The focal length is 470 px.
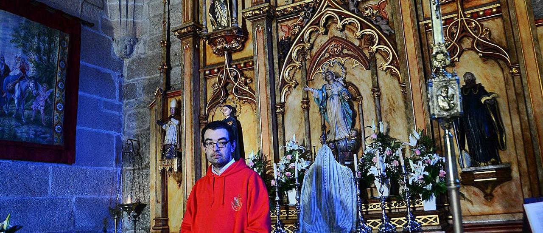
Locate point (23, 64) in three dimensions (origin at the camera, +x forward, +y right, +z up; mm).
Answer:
(6793, -3587, 751)

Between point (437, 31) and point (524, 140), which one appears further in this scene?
point (524, 140)

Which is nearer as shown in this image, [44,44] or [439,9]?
[439,9]

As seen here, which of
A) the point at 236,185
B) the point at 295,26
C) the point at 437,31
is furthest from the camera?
the point at 295,26

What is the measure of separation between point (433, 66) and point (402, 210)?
2.64 metres

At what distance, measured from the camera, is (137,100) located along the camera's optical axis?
26.7 ft

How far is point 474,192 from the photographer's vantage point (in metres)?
5.21

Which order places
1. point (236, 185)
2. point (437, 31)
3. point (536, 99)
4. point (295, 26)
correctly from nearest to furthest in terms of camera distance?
point (437, 31) < point (236, 185) < point (536, 99) < point (295, 26)

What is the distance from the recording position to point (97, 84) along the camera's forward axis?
788cm

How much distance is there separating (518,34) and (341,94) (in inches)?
82.3

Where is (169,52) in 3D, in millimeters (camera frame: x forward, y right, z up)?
(7871, -1700, 1076)

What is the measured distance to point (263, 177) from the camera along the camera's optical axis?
608 cm

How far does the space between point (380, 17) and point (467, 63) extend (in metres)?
1.22

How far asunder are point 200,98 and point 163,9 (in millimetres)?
2176

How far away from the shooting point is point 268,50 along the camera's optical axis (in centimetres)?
652

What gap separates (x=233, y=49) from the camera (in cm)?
700

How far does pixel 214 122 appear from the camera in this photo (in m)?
3.65

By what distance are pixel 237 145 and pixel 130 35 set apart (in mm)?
3272

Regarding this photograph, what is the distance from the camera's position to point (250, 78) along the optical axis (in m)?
6.80

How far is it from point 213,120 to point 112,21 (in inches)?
117

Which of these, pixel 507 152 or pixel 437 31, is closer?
pixel 437 31

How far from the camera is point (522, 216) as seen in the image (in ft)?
16.3

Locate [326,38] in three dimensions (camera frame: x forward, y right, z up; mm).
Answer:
(6430, 751, 1058)
